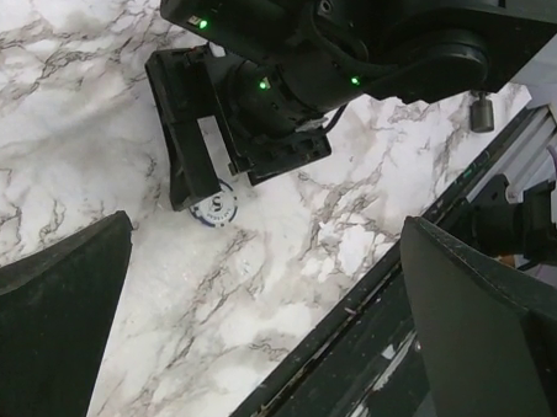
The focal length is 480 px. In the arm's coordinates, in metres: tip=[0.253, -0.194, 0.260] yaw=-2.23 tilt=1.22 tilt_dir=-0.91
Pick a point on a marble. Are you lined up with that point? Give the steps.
Marble: pixel (26, 134)
Going straight down, the gripper lands at: (80, 268)
Gap right in the picture ~ -0.047 m
Gap up in the picture ~ 0.090 m
Picture right, in the arm's axes = (cos(yaw), sin(yaw)) = (cos(-2.23), sin(-2.23)) = (-0.612, -0.790)
Picture up, in the arm's axes = (-sin(yaw), cos(yaw)) = (0.790, -0.612)
Move = gap right * picture right + gap up * picture up = -0.047 * (-0.612, -0.790) + 0.090 * (0.790, -0.612) = (0.100, -0.018) m
Target = tip + move = (0.253, -0.194) + (0.100, -0.018) = (0.353, -0.212) m
Distance to move = sqrt(0.100**2 + (-0.018)**2) = 0.102 m
Lined up (within 0.02 m)? 0.102 >= 0.02, so no
